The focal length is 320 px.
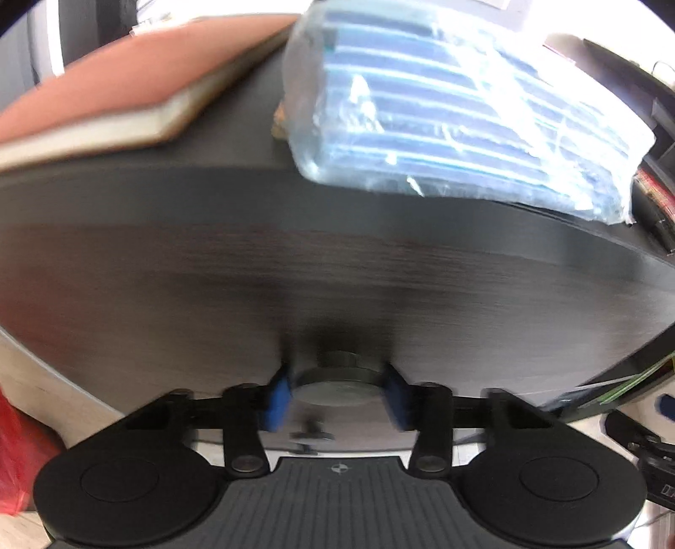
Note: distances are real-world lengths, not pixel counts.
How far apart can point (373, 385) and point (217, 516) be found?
0.087m

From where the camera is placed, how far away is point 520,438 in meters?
0.062

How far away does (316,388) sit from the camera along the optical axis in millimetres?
122

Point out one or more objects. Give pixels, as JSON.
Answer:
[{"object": "round metal knob", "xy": [338, 387]}, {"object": "reddish notebook", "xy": [106, 93]}, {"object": "plastic-wrapped blue pack", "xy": [464, 110]}]

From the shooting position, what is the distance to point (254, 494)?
0.163 ft

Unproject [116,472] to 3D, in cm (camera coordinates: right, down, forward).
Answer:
(-4.8, 3.7, 4.7)

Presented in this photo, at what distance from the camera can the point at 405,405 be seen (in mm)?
103

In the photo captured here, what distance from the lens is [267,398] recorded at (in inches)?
4.08

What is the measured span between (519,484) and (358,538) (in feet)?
0.110

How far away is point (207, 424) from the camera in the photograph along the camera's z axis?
90 mm

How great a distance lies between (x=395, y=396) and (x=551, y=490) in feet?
0.233

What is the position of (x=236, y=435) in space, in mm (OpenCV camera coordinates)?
(-27, 35, 72)

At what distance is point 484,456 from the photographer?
0.191ft

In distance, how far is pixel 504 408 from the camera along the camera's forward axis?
0.080 meters

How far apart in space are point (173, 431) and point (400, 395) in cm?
7.6
